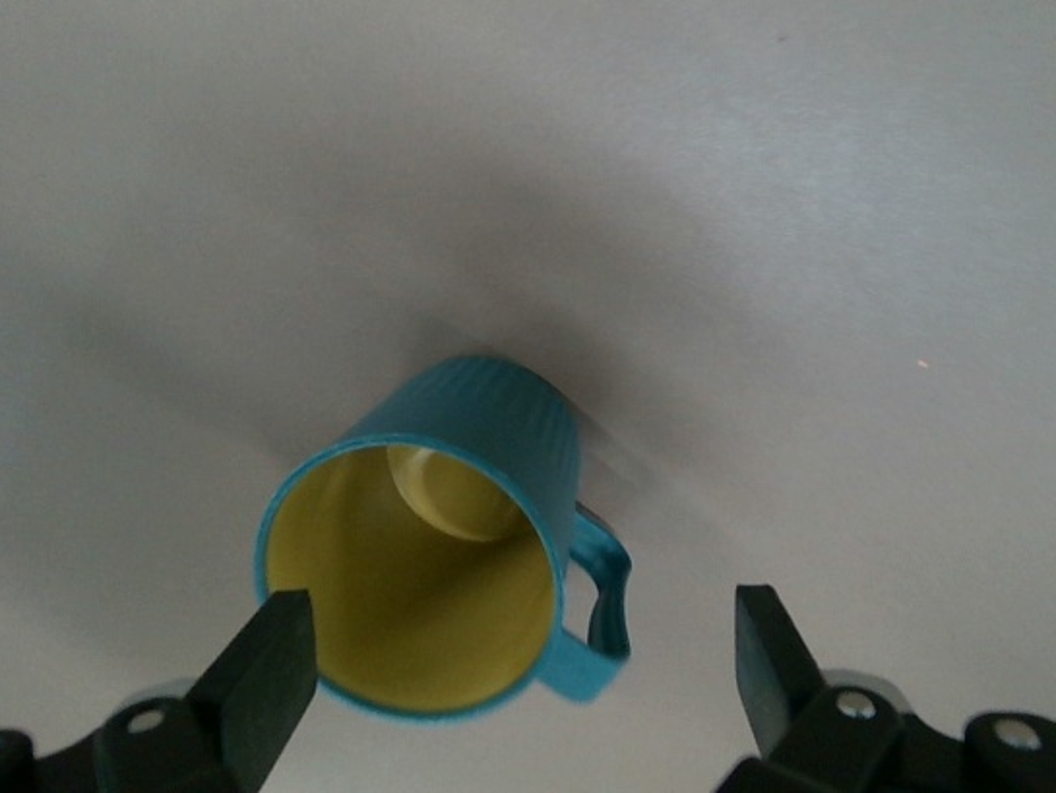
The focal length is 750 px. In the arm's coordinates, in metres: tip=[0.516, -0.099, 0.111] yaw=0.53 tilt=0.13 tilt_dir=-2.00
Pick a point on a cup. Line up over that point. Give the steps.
Cup: at (434, 532)
Where the gripper would land: (550, 519)
Gap right in the picture ≈ -0.055 m
Gap up in the picture ≈ -0.040 m
Picture right, in the arm's axes = (cos(yaw), sin(yaw)) = (cos(0.53), sin(0.53)) = (0.863, 0.506)
Picture up, in the arm's axes = (-sin(yaw), cos(yaw)) = (-0.506, 0.863)
Move = gap right × picture right + gap up × picture up = -0.055 × (0.863, 0.506) + (-0.040) × (-0.506, 0.863) = (-0.027, -0.062) m
New position = tip + move = (0.516, -0.099) + (-0.027, -0.062) = (0.489, -0.161) m
Length of the move = √((-0.027)² + (-0.062)²) = 0.068 m
Lined up already (within 0.02 m)? 0.068 ≥ 0.02, so no
